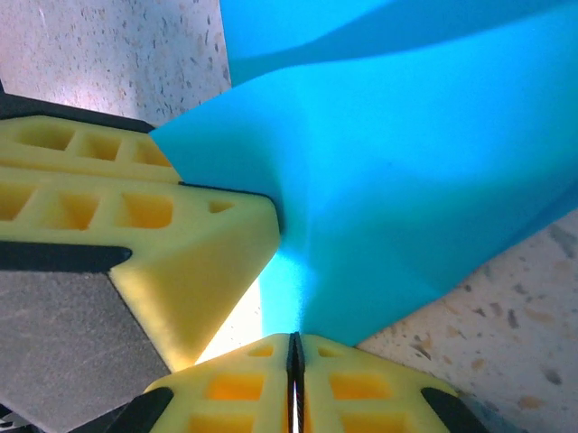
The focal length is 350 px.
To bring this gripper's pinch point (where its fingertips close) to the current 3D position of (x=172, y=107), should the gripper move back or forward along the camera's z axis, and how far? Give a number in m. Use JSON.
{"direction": "forward", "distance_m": 0.025}

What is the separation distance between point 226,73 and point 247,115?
28mm

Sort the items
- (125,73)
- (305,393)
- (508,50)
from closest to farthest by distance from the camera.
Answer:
(508,50) < (305,393) < (125,73)

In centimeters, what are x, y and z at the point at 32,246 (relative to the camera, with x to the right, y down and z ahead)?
(-3.8, 0.4, 5.2)

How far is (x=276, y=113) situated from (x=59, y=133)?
0.05m

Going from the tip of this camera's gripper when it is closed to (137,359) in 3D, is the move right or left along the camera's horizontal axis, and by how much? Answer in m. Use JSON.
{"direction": "left", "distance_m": 0.031}

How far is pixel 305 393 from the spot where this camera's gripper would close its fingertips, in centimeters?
2.8

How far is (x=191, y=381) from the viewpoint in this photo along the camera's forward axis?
0.217 feet

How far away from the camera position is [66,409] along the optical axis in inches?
2.84

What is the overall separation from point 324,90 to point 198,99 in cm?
5.5

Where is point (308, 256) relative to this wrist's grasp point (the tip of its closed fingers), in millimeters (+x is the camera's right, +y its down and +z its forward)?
(3, -26, -11)

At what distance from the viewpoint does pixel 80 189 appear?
0.07m

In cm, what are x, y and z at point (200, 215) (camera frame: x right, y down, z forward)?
(-1.8, -0.1, 6.9)

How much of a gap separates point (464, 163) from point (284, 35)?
0.04 metres

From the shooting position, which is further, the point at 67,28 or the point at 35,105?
the point at 67,28

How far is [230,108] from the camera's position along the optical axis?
6.8 cm

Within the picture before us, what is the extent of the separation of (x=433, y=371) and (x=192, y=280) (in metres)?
0.05

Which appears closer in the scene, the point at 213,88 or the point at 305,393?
the point at 305,393

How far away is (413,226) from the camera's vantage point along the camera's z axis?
5.9 cm

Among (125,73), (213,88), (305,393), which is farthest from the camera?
(125,73)

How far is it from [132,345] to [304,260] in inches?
1.57

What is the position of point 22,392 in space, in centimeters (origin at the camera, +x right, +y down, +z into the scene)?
(-5.0, 3.2, 6.5)

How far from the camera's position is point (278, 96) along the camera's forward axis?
6.6cm

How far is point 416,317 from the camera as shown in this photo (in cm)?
6.6

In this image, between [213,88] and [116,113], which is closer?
[213,88]

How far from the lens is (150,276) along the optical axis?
0.186 ft

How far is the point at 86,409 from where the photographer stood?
0.07 meters
